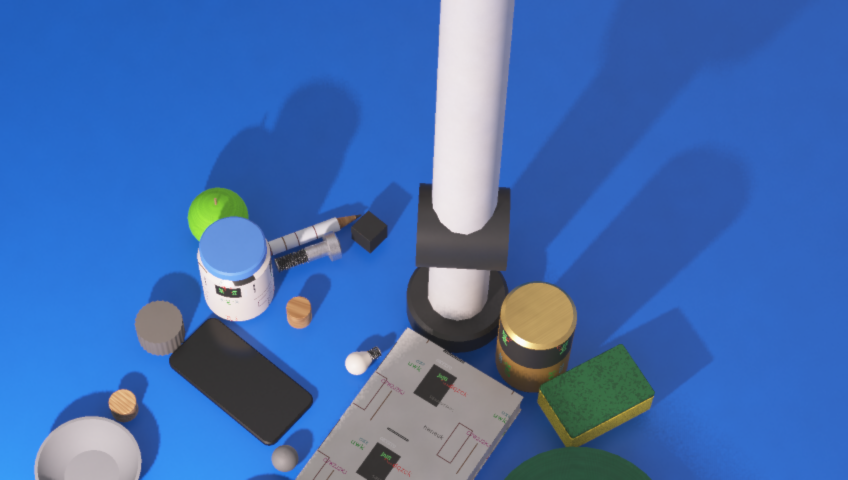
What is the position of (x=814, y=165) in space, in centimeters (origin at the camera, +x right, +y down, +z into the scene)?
(42.2, -8.0, 201.5)

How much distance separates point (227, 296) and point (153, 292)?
10.8 cm

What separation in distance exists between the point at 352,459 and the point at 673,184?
473 millimetres

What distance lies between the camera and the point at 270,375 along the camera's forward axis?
6.156 ft

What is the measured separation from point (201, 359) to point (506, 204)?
1.207ft

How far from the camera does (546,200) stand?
198.8 cm

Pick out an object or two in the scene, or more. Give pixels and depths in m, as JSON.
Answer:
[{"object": "cylinder", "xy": [299, 312], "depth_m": 1.893}, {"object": "ball", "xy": [284, 458], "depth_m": 1.816}]

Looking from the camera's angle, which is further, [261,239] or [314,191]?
[314,191]

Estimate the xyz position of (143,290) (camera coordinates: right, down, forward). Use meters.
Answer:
(-0.290, 0.052, 1.929)

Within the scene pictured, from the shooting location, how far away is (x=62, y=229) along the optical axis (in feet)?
6.434

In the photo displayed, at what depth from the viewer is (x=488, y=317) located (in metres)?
1.882

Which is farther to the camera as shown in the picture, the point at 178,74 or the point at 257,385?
the point at 178,74

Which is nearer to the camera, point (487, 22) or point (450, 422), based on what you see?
point (487, 22)

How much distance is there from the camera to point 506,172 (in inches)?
78.89

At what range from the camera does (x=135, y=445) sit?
1814mm

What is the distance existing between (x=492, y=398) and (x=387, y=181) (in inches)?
11.33

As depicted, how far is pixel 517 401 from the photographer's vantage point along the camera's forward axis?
1842 mm

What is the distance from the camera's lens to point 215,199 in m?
1.903
